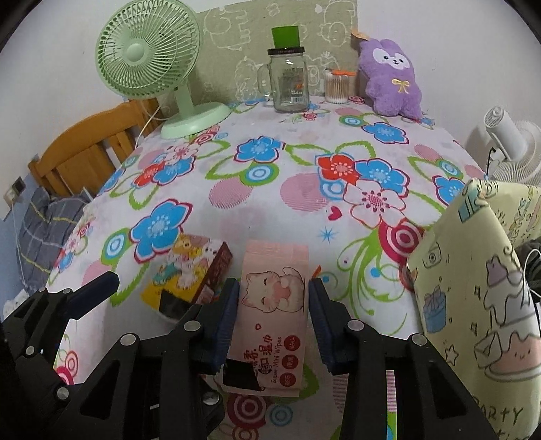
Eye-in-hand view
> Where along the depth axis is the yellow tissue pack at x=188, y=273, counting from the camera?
~6.0 inches
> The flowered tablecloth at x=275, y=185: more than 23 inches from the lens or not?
no
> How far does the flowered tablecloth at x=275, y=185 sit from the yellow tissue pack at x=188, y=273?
~5.5 inches
